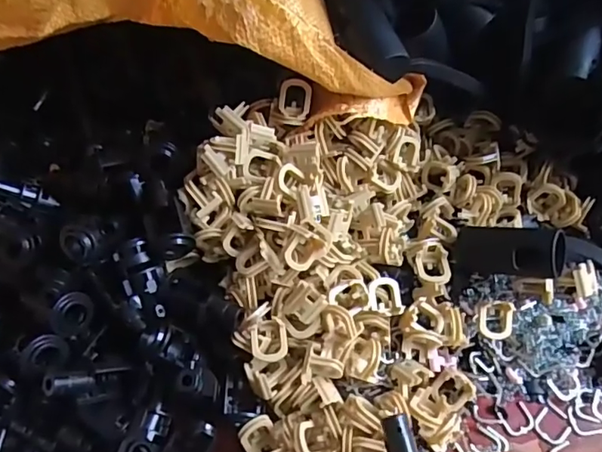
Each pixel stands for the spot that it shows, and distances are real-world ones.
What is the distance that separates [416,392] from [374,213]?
0.116 meters

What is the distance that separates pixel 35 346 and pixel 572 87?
0.368 meters

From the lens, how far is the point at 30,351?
0.295 meters

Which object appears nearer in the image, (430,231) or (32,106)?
(430,231)

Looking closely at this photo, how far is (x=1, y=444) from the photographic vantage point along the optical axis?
307 mm

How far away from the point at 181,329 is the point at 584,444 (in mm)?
256

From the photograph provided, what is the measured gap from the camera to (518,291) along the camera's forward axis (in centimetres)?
34.5

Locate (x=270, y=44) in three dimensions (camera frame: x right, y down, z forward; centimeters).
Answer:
(-1.7, -10.1, 28.8)

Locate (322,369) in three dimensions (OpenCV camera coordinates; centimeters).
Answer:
(1.3, 8.8, 31.4)

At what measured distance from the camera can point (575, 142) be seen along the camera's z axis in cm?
36.5

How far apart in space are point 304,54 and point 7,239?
21.8 centimetres

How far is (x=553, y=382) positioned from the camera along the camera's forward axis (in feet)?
1.068

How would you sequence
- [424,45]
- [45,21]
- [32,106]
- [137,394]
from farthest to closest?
[32,106] → [424,45] → [137,394] → [45,21]

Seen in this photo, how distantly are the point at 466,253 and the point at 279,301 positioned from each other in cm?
13.9

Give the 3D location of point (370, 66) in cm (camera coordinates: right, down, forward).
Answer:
(4.4, -10.0, 32.3)

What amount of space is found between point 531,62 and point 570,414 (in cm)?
22.9

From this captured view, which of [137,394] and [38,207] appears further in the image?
[38,207]

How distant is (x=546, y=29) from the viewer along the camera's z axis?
34.9cm

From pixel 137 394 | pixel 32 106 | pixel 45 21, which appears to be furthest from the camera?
pixel 32 106

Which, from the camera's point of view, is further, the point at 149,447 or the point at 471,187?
the point at 471,187

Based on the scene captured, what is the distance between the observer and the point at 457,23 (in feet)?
1.155

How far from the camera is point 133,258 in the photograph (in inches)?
12.55

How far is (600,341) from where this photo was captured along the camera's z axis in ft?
1.092
